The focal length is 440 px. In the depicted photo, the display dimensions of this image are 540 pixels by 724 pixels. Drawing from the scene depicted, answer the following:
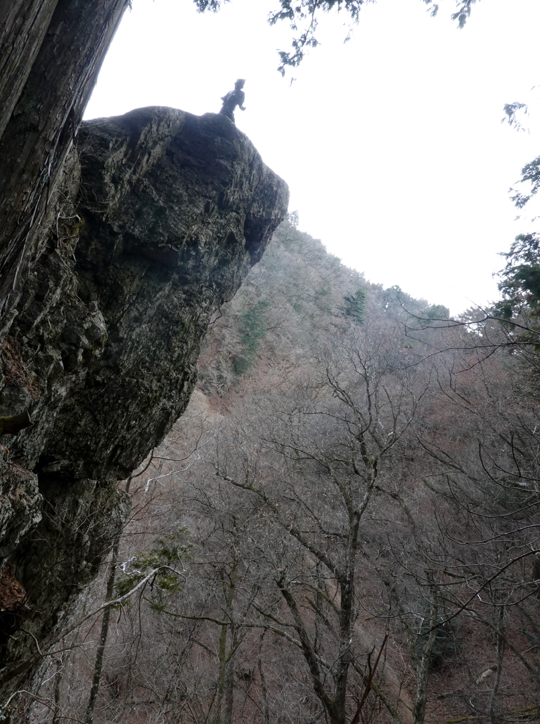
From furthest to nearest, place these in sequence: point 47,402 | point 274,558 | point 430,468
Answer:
point 430,468 → point 274,558 → point 47,402

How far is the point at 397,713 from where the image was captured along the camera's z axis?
8538 millimetres

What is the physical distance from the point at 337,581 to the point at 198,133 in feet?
27.6

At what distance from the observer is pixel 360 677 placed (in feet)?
34.9

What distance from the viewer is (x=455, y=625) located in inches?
561

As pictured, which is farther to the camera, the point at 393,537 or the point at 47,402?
the point at 393,537

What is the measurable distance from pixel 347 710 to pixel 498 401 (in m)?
9.90

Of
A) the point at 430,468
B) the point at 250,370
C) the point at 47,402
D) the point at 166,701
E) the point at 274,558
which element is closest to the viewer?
the point at 47,402

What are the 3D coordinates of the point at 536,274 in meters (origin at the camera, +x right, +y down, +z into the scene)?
(2.92, -0.95, 4.88)

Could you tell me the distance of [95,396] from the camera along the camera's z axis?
18.1 ft

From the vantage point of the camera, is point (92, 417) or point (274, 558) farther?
point (274, 558)

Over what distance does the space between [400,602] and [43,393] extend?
28.7 feet

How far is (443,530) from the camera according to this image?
7481 mm

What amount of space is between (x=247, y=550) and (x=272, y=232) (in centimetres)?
740

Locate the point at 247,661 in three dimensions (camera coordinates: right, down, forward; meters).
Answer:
(-0.68, 8.82, 12.90)

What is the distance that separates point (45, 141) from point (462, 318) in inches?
653

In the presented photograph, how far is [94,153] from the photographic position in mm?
5118

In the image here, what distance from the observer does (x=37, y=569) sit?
5.13 meters

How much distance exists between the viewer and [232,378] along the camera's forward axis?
26.3 m

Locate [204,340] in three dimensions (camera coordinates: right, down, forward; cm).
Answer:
(-103, -34, 684)

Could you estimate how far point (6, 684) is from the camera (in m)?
4.53

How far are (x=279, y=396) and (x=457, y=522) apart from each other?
34.5 ft

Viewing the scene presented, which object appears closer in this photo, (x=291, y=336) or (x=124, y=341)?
(x=124, y=341)
